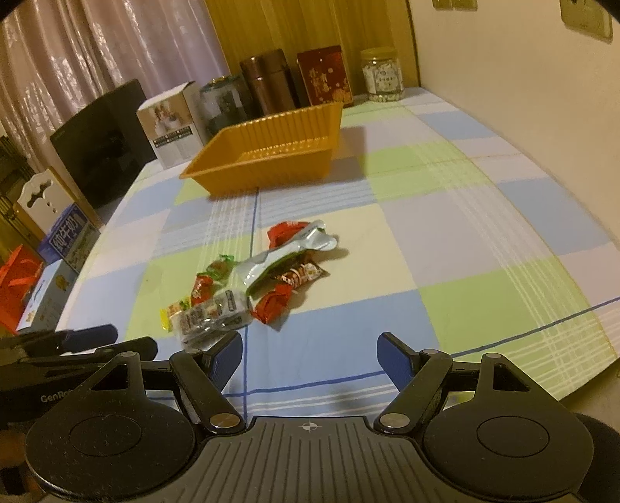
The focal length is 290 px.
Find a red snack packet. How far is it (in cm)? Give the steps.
Position in the image: (270, 308)
Endpoints: (261, 321), (286, 283)
Size in the image = sqrt((286 - 261)**2 + (321 - 283)**2) = 45 px
Physical size ~ 4.6 cm
Distance = focal length * physical size / size in the image = 290 * 4.6 / 45 = 29.6 cm
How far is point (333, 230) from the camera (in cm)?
35.5
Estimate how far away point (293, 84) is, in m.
0.607
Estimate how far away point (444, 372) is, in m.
0.077
